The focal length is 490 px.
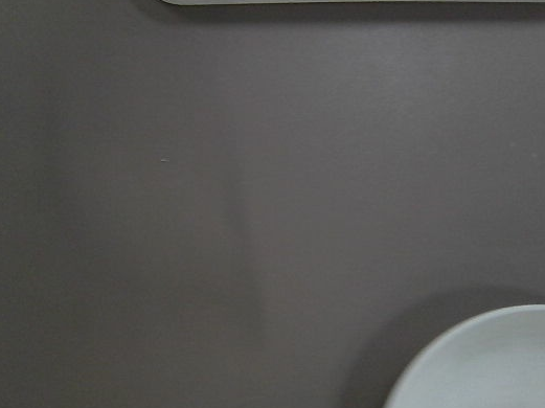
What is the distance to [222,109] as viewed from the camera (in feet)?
0.952

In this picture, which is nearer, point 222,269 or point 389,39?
point 222,269

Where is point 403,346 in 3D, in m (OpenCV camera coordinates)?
(0.071, 0.077, 0.260)

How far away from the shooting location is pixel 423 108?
0.294 meters

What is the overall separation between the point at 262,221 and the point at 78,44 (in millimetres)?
154

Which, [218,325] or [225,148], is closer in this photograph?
[218,325]

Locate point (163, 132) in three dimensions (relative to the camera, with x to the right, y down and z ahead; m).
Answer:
(-0.063, -0.042, 0.286)

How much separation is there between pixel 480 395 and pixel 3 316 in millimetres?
256

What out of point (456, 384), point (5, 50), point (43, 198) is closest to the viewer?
point (456, 384)

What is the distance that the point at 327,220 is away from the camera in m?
0.276

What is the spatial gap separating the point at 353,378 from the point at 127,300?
0.128m

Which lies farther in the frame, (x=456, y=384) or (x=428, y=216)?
(x=428, y=216)

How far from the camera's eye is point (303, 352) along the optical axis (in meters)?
0.258

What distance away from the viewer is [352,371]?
256 mm

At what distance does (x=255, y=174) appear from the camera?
28.2 cm

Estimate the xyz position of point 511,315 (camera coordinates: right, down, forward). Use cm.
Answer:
(12.2, 5.7, 24.4)

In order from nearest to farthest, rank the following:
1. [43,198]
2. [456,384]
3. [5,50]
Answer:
[456,384], [43,198], [5,50]

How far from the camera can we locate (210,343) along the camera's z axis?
258mm

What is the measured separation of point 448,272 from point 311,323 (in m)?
0.083

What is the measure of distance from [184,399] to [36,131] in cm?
17.3

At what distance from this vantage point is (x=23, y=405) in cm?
24.8

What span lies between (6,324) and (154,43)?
0.180 metres

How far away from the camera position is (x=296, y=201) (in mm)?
278
